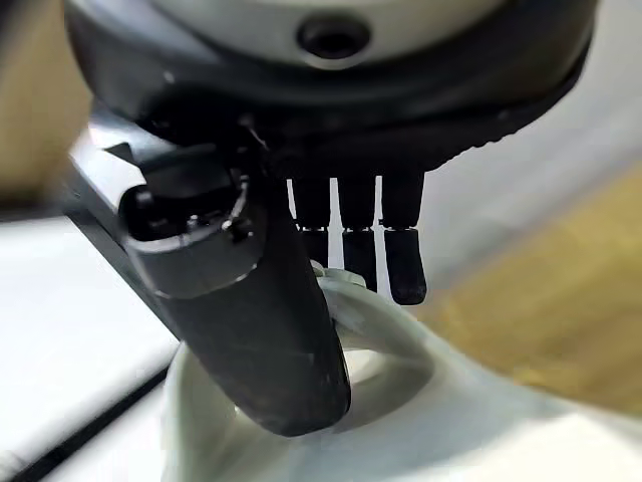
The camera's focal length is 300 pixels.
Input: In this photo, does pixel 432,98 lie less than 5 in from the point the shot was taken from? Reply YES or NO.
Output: YES.
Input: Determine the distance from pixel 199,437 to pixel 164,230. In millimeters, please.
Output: 88 mm.
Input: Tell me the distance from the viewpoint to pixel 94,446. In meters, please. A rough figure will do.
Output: 0.21 m.
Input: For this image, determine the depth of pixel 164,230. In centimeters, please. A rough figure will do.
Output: 5 cm.
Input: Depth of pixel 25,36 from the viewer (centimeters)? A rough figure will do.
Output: 16 cm.
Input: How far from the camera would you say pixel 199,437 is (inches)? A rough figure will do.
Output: 4 in.
